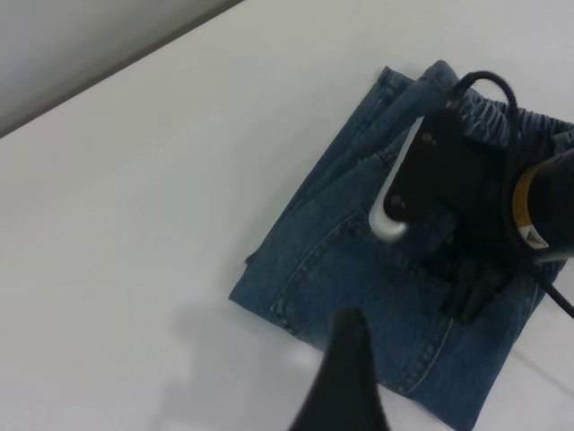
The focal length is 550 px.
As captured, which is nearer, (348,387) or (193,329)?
(348,387)

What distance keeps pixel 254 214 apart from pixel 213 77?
13.5cm

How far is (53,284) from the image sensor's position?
423 mm

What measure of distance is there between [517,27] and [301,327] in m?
0.352

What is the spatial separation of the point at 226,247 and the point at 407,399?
181 mm

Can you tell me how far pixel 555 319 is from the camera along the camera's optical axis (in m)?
0.439

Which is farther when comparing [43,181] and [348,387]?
[43,181]

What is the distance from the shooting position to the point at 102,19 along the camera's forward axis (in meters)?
0.483

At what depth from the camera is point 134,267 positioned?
43.2 centimetres

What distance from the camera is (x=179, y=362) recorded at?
0.412 m

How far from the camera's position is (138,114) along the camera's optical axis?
1.565 feet

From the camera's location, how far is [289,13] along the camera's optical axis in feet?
1.709

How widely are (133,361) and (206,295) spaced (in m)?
0.071

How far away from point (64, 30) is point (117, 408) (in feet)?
1.018

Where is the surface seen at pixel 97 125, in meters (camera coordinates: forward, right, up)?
(0.472, -0.167, 0.083)

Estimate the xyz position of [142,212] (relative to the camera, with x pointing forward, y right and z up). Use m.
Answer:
(0.448, -0.123, 0.008)

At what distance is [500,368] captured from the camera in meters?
0.412

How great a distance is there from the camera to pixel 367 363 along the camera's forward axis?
98mm

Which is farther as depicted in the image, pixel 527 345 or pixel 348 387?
pixel 527 345

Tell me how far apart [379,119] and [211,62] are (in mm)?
161

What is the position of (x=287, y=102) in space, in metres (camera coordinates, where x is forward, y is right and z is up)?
(0.489, -0.005, 0.106)
